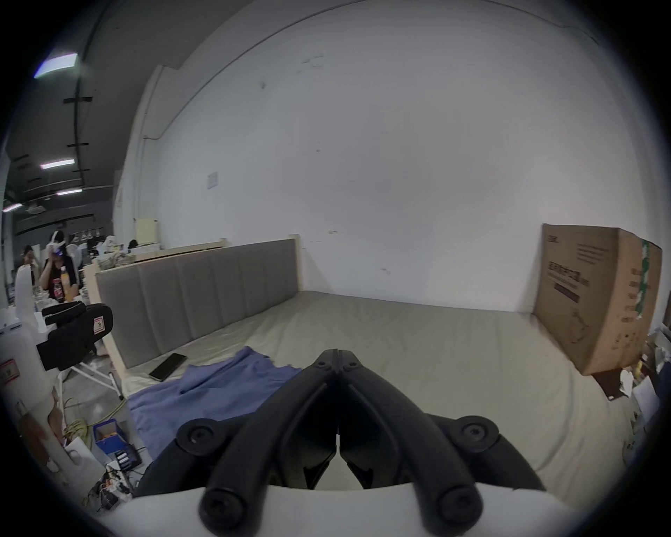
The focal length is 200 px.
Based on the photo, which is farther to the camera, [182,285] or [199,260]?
[199,260]

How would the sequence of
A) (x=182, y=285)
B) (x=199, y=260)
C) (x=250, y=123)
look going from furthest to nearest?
(x=250, y=123) > (x=199, y=260) > (x=182, y=285)

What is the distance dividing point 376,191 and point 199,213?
193.4 centimetres

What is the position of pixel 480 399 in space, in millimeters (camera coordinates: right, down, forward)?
(373, 335, 348)

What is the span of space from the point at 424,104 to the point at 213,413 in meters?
1.565

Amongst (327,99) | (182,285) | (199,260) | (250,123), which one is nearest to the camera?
(182,285)

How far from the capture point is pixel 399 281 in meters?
1.096

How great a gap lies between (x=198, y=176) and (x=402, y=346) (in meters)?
2.517

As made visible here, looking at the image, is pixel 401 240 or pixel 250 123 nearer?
pixel 401 240

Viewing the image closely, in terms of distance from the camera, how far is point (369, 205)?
3.556ft

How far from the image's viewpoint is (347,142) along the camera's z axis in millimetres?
1051

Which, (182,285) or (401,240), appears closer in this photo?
(182,285)

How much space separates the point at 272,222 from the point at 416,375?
1322mm

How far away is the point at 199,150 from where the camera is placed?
1.712 metres

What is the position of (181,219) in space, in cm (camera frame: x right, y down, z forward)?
(-202.2, -65.1, 207.0)

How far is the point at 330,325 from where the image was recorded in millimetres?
837

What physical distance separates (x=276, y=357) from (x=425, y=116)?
1356 mm

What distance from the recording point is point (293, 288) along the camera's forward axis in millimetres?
1276

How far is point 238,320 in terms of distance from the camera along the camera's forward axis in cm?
87.9

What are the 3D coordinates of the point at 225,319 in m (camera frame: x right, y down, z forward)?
(-0.505, 0.234, 0.814)

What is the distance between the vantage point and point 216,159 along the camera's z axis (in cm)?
158.6

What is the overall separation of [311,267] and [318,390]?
1.273m

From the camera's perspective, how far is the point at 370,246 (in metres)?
1.132
